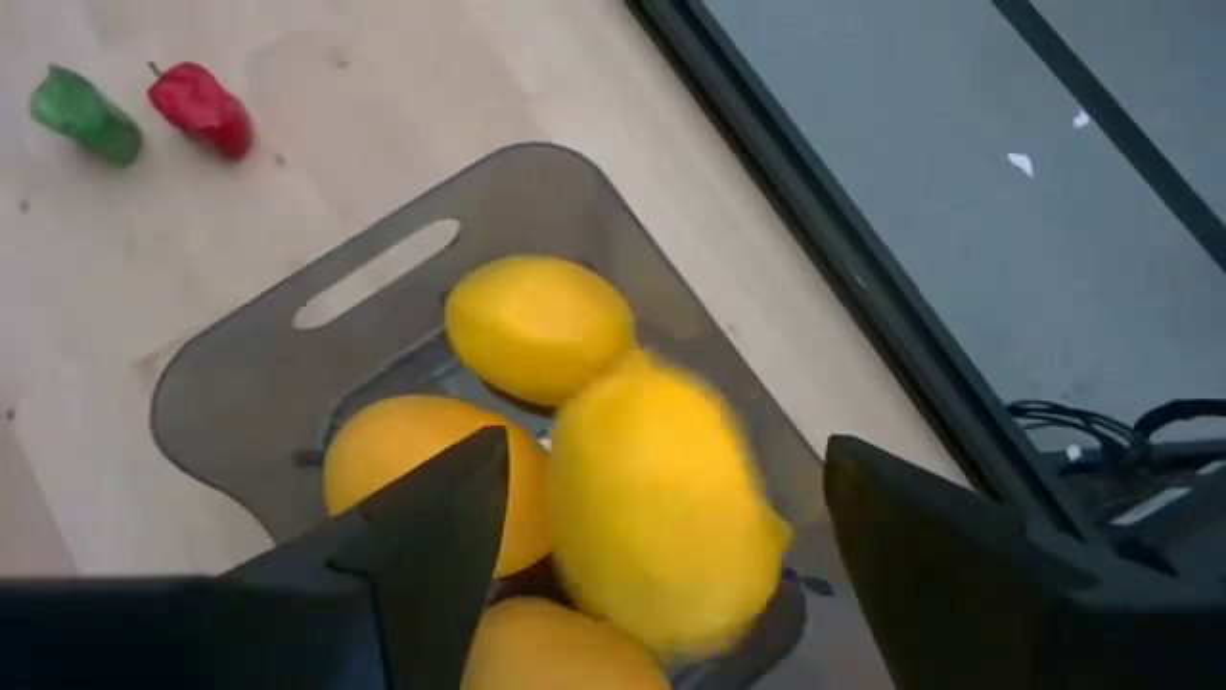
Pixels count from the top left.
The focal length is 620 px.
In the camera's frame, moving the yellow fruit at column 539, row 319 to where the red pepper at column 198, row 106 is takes 137 mm left, 84 mm up and 45 mm forward.
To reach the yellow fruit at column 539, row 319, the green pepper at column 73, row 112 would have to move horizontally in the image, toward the right.
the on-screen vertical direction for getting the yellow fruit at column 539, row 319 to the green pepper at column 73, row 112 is up
